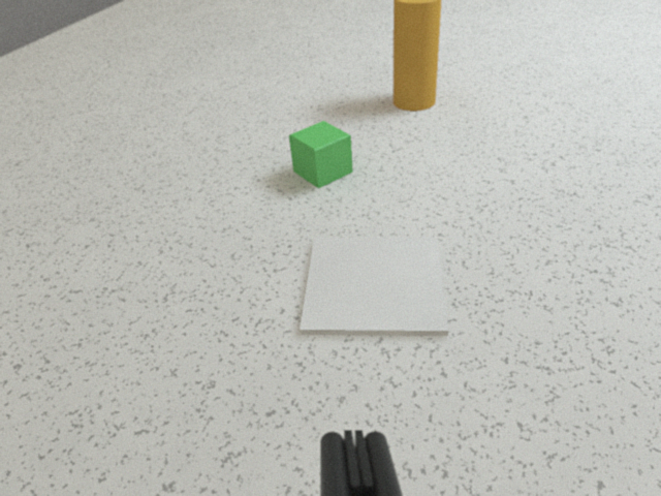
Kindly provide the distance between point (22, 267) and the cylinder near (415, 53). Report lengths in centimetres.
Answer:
The segment joining point (22, 267) and the cylinder near (415, 53) has a length of 30.1 centimeters.
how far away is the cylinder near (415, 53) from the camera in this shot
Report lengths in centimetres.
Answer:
The range from the camera to the cylinder near (415, 53) is 39.1 centimeters.
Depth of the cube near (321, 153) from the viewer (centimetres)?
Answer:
From the viewpoint of this photo, the cube near (321, 153) is 33.0 centimeters away.
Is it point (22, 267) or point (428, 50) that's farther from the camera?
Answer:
When point (22, 267) and point (428, 50) are compared by camera distance, the farther is point (428, 50).
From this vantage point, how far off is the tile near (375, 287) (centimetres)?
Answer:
The camera is separated from the tile near (375, 287) by 26.4 centimeters.
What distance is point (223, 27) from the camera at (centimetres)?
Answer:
Relative to the camera, point (223, 27) sits at a depth of 63.1 centimeters.
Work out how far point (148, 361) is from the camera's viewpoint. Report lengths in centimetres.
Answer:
Looking through the camera, point (148, 361) is about 24.3 centimeters away.
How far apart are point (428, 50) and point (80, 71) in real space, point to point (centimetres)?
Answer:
The straight-line distance between point (428, 50) and point (80, 71) is 37.2 centimeters.
